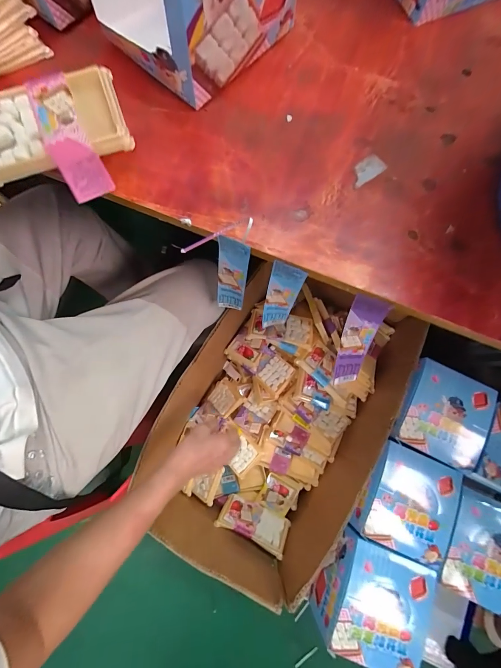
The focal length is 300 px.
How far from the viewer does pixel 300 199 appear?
31.2 cm

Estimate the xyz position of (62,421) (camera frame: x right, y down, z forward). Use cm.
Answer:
(-22.1, 10.3, 35.1)

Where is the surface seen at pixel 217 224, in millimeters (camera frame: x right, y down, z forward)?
(-34, -111, 304)

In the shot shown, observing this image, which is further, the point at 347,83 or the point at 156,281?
the point at 156,281

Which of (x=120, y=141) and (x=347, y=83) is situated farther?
(x=347, y=83)

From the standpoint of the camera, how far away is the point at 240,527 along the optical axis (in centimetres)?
57.4

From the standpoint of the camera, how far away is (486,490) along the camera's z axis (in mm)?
533

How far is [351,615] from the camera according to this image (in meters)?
0.476

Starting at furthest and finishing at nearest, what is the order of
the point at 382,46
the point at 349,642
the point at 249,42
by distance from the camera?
the point at 349,642 > the point at 382,46 > the point at 249,42

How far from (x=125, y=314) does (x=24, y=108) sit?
0.765 feet

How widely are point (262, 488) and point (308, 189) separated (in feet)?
1.898

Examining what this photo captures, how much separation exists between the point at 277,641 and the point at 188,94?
1.204 metres

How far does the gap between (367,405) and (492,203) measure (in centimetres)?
40.2

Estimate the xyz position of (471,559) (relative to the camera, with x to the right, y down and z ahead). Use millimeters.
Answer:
(370, 379, 501)

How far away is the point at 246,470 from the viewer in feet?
2.010

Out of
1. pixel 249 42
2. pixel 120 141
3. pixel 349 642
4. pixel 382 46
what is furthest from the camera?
pixel 349 642

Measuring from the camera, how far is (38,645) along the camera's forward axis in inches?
10.16

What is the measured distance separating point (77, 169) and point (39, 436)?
0.283m

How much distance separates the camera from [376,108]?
33.9 cm

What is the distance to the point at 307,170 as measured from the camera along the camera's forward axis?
1.053 ft

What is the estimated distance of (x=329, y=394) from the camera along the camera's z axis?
1.990 ft

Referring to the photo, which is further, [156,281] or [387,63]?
[156,281]

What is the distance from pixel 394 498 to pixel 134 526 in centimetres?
43.3
